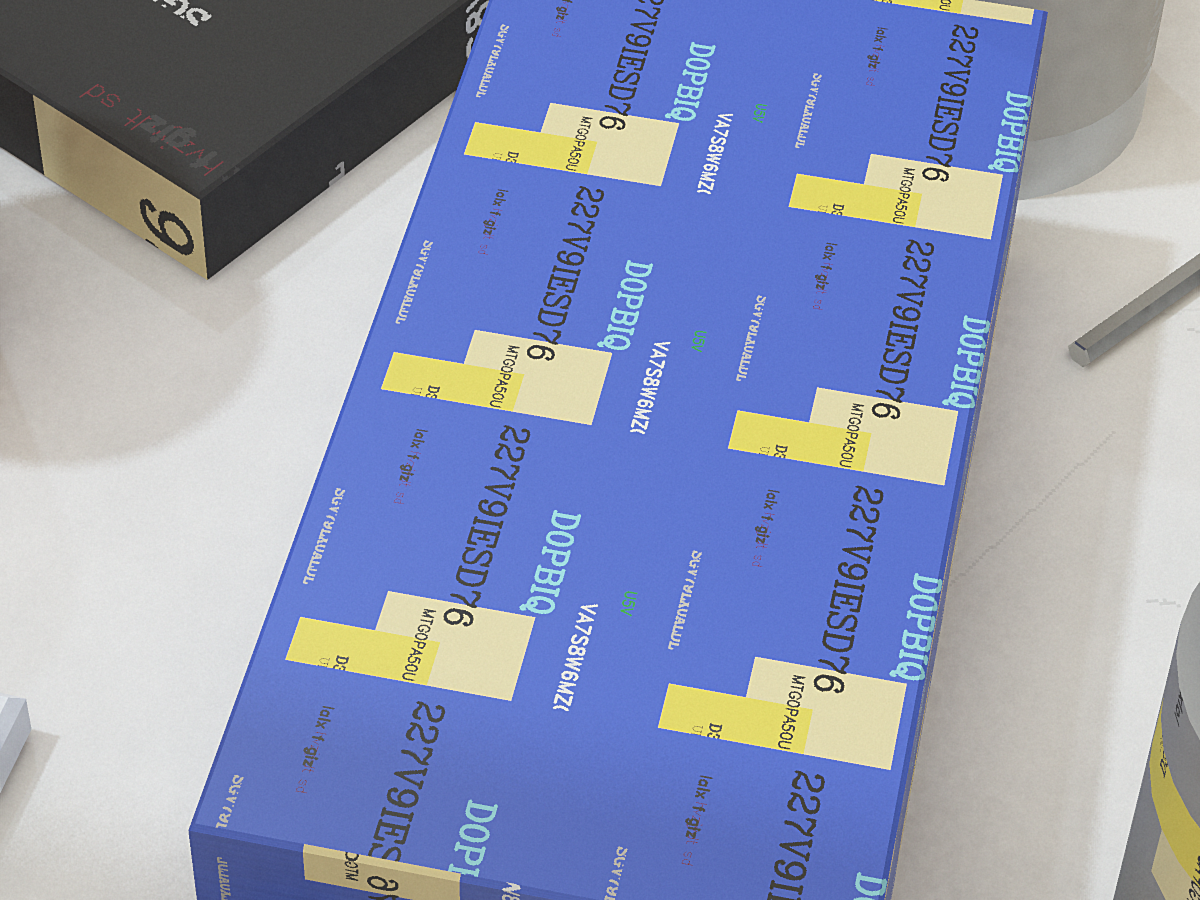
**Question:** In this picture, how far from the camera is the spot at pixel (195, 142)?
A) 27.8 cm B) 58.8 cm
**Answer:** B) 58.8 cm

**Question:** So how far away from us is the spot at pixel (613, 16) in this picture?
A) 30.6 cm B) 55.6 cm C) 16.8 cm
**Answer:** B) 55.6 cm

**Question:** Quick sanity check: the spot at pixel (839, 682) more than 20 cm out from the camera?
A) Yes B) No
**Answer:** A) Yes

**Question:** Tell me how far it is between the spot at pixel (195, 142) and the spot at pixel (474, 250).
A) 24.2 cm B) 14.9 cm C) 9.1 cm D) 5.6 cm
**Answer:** C) 9.1 cm

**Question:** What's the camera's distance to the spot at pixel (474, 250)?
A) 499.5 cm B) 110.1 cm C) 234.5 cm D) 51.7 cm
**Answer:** D) 51.7 cm

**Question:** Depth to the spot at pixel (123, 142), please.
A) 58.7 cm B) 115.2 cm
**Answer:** A) 58.7 cm

